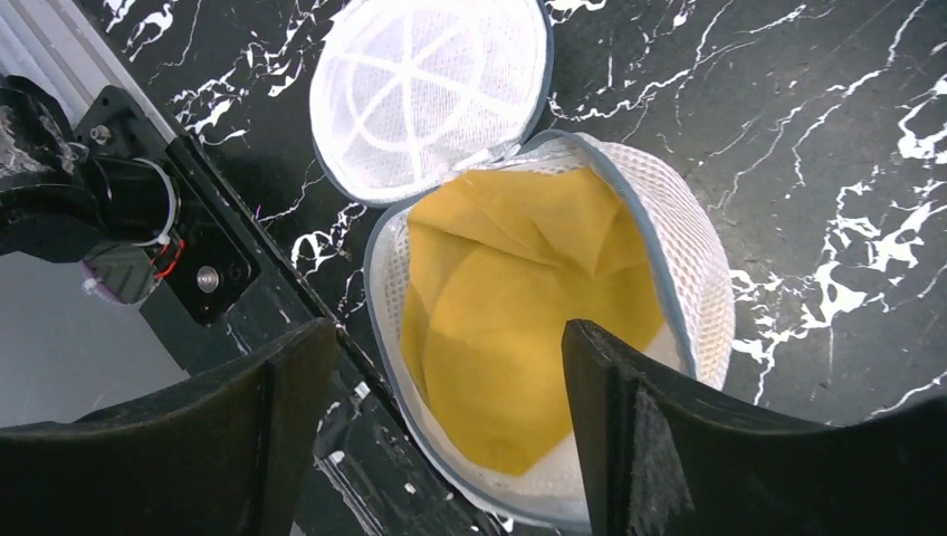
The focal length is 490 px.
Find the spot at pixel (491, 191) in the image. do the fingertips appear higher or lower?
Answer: In the image, the fingertips appear lower than the spot at pixel (491, 191).
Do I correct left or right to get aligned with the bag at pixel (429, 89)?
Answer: To grasp the bag at pixel (429, 89), the jaws have to slide left.
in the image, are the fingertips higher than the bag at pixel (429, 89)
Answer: No.
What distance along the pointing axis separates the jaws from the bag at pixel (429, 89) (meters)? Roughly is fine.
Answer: Along where the gripper points, the separation between its tips and the bag at pixel (429, 89) is 0.18 meters.
